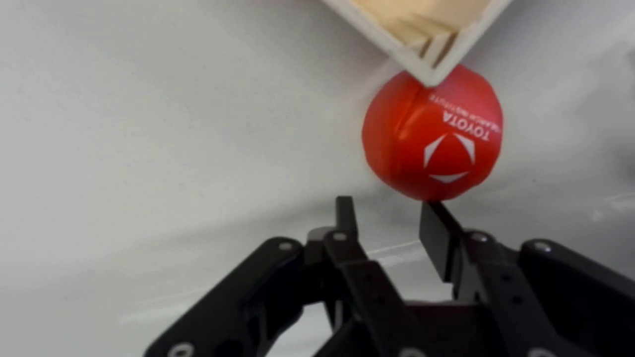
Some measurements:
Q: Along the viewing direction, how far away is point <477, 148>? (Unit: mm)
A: Approximately 139 mm.
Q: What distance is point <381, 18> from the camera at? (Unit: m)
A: 0.157 m, roughly.
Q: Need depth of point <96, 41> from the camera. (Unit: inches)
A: It's roughly 6.3 in from the lens.
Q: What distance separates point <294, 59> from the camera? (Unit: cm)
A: It's about 16.6 cm away.
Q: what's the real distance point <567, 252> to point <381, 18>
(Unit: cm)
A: Roughly 11.4 cm.
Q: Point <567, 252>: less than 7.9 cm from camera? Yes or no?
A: No
